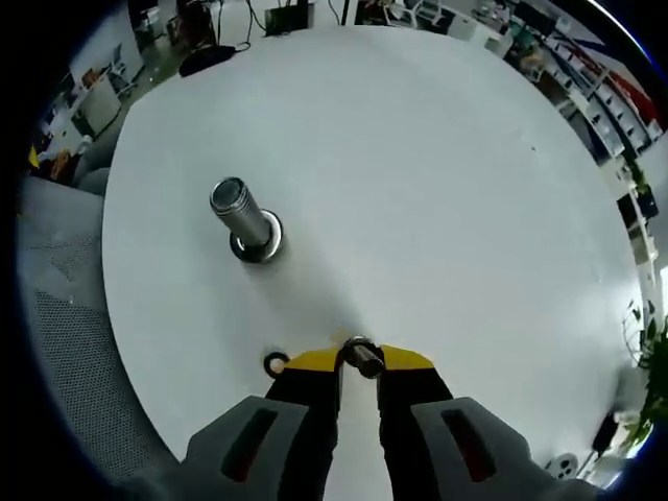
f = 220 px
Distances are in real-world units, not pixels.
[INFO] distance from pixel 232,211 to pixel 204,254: 82 mm
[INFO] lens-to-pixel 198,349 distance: 119 mm
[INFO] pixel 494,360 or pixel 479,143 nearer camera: pixel 494,360
